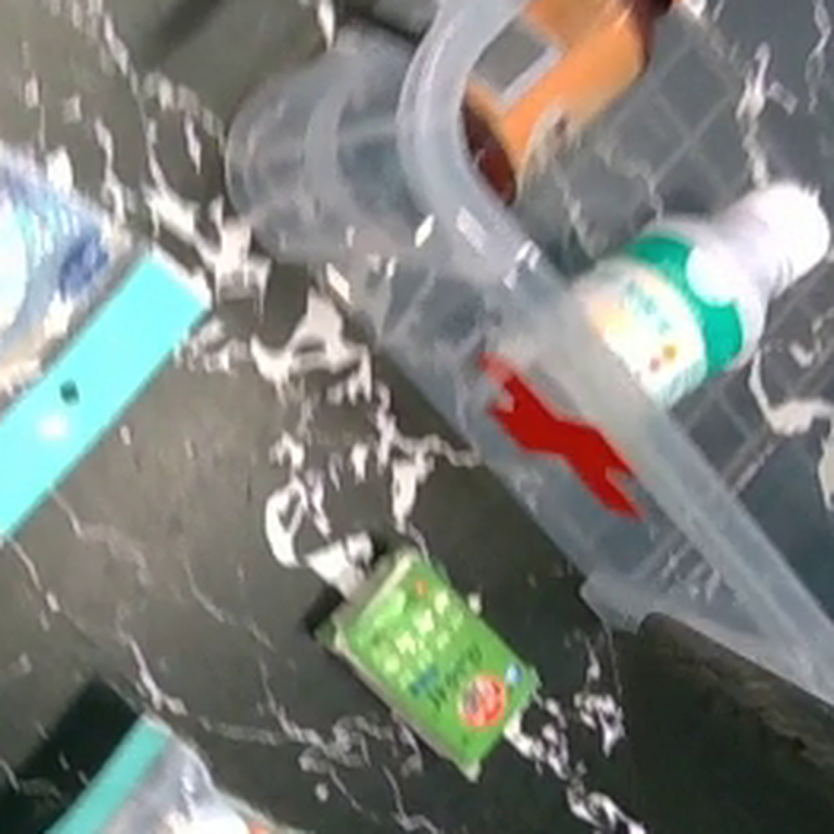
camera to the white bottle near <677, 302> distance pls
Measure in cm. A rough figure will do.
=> It's 33 cm away.
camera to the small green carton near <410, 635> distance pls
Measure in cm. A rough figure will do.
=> It's 35 cm away.
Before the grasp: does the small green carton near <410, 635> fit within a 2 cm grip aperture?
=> No
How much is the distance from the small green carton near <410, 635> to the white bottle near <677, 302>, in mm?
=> Just about 115 mm.
